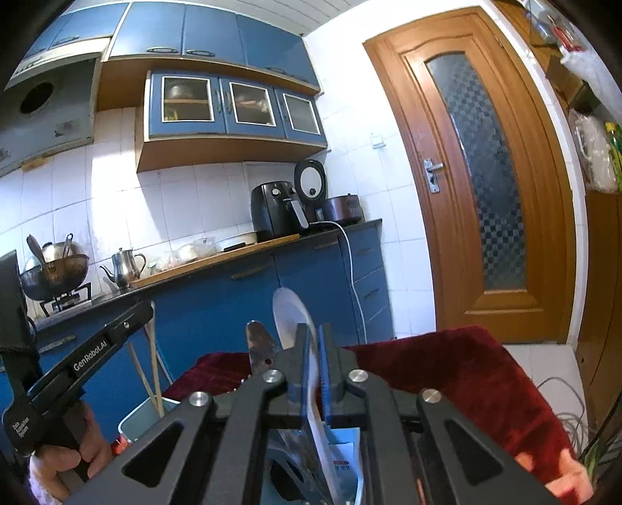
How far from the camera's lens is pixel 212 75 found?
0.799 meters

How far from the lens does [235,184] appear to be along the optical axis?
4.111 ft

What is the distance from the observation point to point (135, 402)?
0.435 meters

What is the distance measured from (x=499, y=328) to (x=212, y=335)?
1336 millimetres

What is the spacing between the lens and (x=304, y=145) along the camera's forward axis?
4.145 ft

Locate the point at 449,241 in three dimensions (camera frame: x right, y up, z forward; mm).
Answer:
(704, 144, 1070)

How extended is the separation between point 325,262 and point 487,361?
0.805m

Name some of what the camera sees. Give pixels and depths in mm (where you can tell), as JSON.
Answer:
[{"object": "wok", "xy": [55, 274]}, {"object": "rice cooker", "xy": [342, 208], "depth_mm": 1227}, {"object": "metal utensil", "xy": [259, 348], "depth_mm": 123}, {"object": "white spoon", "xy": [290, 321]}, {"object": "dark red velvety cloth", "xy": [459, 373], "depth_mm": 246}]

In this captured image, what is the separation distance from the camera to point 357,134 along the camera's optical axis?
1.247 metres

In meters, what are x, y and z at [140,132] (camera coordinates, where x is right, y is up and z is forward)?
(-0.741, 0.592, 0.701)

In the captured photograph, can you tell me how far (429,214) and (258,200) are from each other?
2.849 ft

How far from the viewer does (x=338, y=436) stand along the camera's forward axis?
12.2cm

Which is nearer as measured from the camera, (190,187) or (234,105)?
(234,105)

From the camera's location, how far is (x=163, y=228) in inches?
37.95

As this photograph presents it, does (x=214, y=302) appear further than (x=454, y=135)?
No

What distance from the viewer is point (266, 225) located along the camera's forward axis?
1.085 metres

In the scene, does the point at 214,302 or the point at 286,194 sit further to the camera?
the point at 286,194

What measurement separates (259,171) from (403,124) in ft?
2.942
